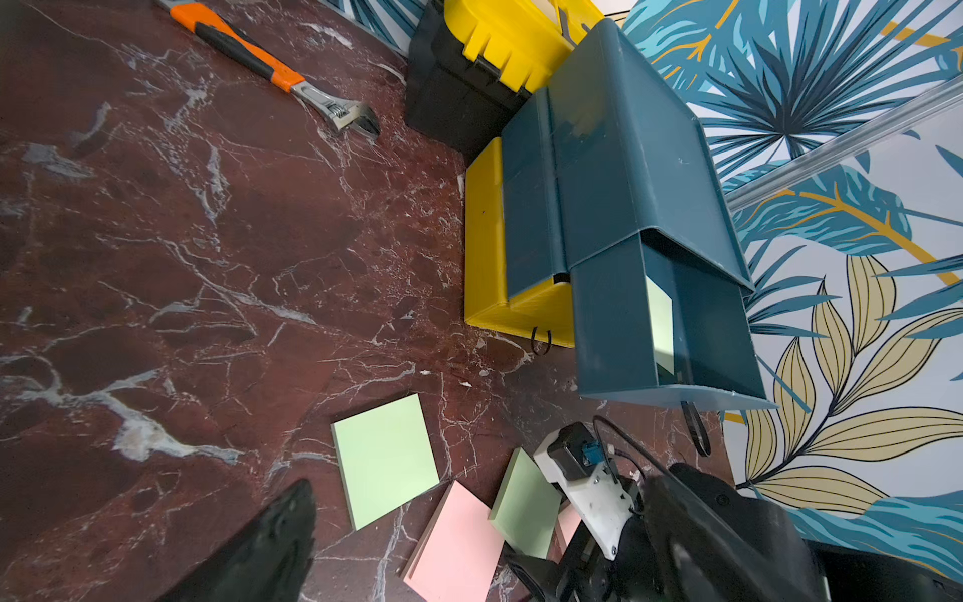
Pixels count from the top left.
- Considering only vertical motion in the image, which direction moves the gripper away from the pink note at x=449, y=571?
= up
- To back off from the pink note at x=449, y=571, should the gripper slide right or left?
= right
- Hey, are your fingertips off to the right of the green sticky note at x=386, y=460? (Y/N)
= Y.
